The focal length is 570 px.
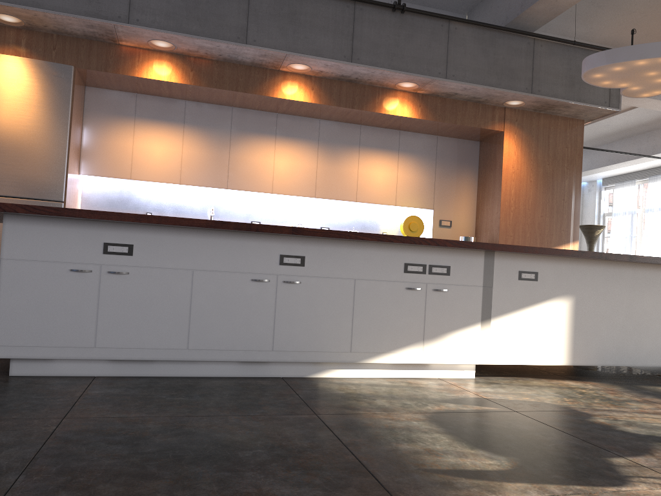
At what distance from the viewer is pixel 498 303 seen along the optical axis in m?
4.09

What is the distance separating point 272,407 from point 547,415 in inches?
56.7

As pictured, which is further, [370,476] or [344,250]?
[344,250]

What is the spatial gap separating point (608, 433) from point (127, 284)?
2.71 metres

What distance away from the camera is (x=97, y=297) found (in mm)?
3320

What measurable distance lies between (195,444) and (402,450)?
0.80 meters

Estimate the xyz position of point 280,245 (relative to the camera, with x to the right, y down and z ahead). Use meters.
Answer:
(-0.47, -0.10, 3.64)

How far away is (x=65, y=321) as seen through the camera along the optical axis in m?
3.27

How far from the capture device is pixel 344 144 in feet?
21.5

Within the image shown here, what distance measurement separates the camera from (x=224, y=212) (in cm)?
637

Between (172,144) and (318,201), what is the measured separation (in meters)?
1.72

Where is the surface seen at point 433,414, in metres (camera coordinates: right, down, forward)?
(0.40, 0.78, 2.88)

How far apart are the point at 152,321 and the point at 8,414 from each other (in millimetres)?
1046

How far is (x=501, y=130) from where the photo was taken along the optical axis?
6525 millimetres

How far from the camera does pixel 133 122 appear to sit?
5880mm

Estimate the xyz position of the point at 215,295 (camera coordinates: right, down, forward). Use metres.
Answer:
(-0.86, 0.21, 3.52)

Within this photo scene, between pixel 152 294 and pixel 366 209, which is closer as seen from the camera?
pixel 152 294

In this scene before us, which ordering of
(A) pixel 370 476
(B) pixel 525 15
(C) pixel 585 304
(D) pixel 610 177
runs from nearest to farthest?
(A) pixel 370 476
(C) pixel 585 304
(B) pixel 525 15
(D) pixel 610 177

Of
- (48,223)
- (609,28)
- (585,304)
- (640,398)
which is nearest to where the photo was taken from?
(48,223)

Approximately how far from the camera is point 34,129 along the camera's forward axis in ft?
16.6

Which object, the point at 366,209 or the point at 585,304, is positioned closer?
the point at 585,304

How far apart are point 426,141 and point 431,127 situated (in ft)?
1.03

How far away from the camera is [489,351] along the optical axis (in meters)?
4.07
